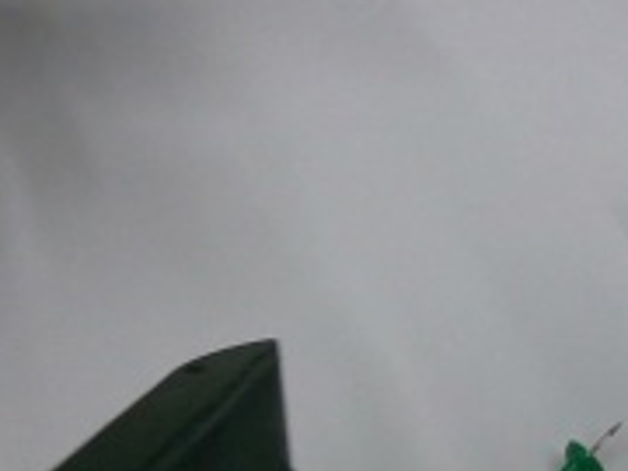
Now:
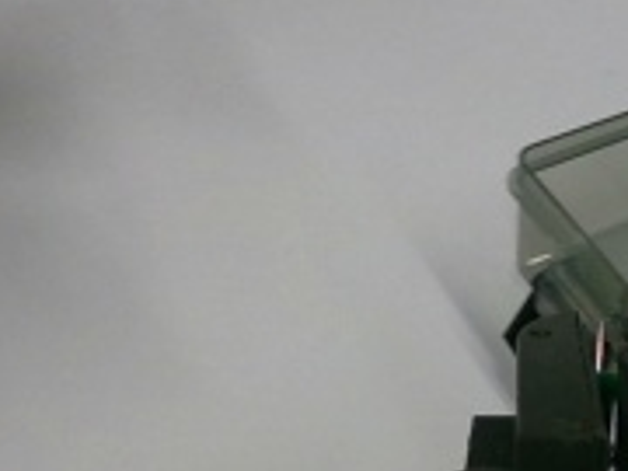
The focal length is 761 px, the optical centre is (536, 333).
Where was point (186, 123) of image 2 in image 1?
[336, 59]
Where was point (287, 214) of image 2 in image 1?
[459, 168]
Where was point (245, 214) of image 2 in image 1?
[412, 166]
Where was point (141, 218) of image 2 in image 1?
[293, 165]
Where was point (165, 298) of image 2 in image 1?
[327, 261]
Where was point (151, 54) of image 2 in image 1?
out of view
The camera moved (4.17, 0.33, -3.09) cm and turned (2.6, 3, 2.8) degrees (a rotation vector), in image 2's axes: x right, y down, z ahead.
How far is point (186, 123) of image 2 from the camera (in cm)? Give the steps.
Same point in image 1: (336, 59)
Lens distortion: small
With the camera's turn undone = (336, 59) rotated by (-2.6, -3, -2.8) degrees = (284, 104)
Disparity in x = 284 - 186 = 98 px
Pixels from centre = 284 - 536 = -252 px
Depth = (focal length · move right - pixels from centre · move ahead) / disparity = (761 · 4.17 - (-252) · (-3.09)) / 98 = (3173.37 - 778.68) / 98 = 2394.69 / 98 = 24.4 cm
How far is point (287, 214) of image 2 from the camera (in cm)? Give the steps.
Same point in image 1: (459, 168)
Lens distortion: small
With the camera's turn undone = (459, 168) rotated by (-2.6, -3, -2.8) degrees = (412, 208)
Disparity in x = 412 - 287 = 125 px
Pixels from centre = 412 - 536 = -124 px
Depth = (focal length · move right - pixels from centre · move ahead) / disparity = (761 · 4.17 - (-124) · (-3.09)) / 125 = (3173.37 - 383.16) / 125 = 2790.21 / 125 = 22.3 cm
